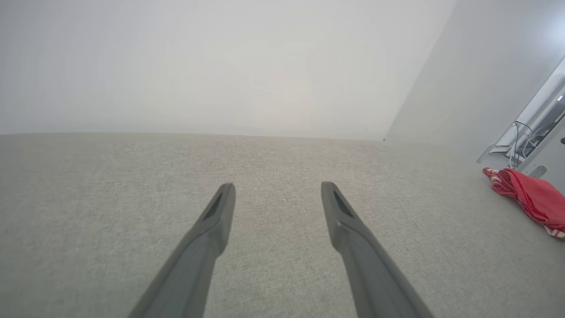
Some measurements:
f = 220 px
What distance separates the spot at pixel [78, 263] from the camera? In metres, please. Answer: 0.164
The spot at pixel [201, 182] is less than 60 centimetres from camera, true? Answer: Yes.
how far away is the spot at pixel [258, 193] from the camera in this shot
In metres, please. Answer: 0.255
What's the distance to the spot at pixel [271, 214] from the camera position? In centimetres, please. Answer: 23.2
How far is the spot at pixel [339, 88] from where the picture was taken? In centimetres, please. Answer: 57.7
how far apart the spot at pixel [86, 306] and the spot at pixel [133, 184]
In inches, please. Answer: 4.9
